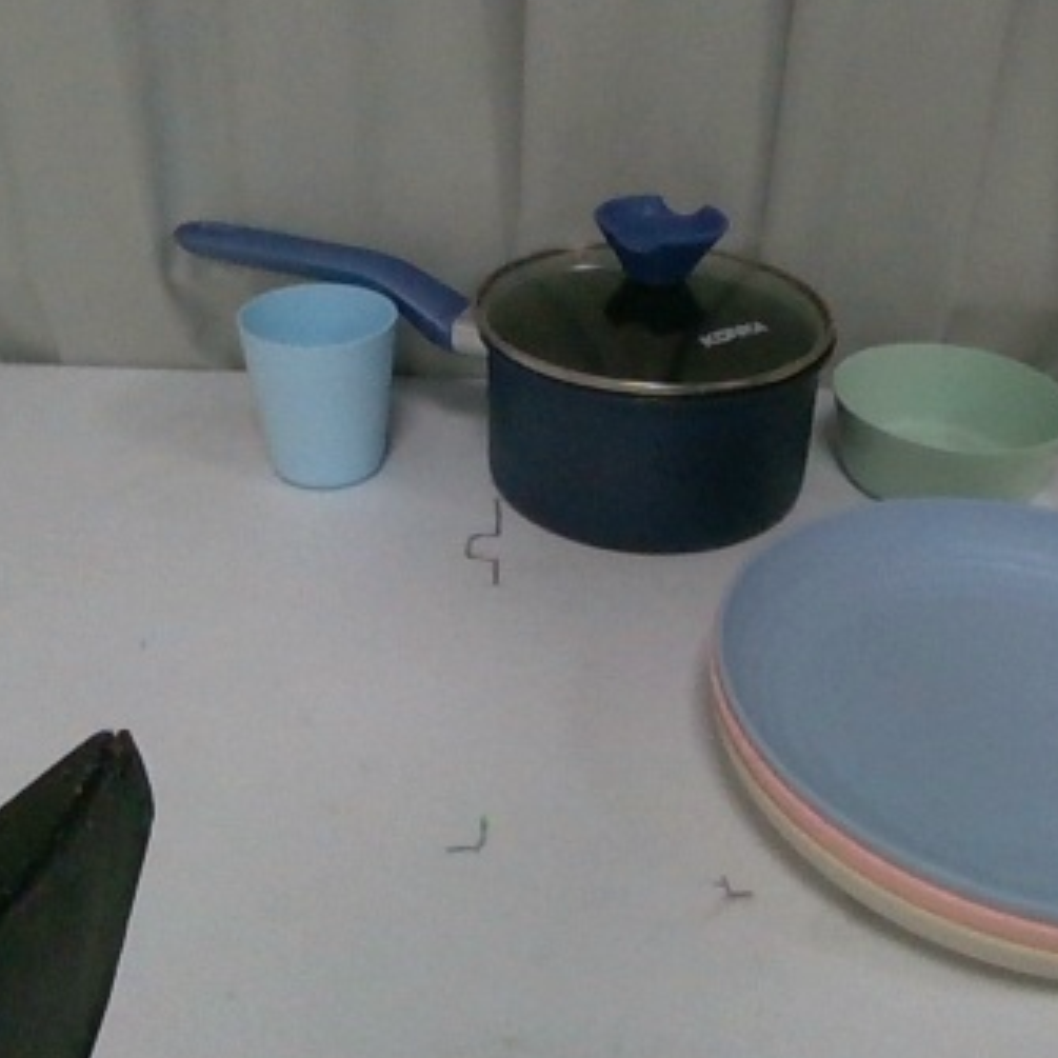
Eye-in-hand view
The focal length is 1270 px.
[request] What's the real length of the pale blue cup located at (317, 336), longest dimension? Reply in plain English.
[reply] Tip to tip, the pale blue cup located at (317, 336) measures about 4.0in.
[request] Report the depth value at the blue plate located at (977, 680). Reply in plain English.
[reply] In camera coordinates, the blue plate located at (977, 680) has a depth of 19.3in.
[request] Width across the pale blue cup located at (317, 336), please. Reply in plain English.
[reply] A grasp on the pale blue cup located at (317, 336) requires a jaw opening of about 2.5in.
[request] I want to know how far the blue plate located at (977, 680) is from the pale blue cup located at (317, 336). Reply in plain English.
[reply] Taking depth into account, the blue plate located at (977, 680) and the pale blue cup located at (317, 336) are 13.7in apart.
[request] What depth does the camera see the pale blue cup located at (317, 336) at? Reply in plain English.
[reply] In this image, the depth of the pale blue cup located at (317, 336) is roughly 24.9in.
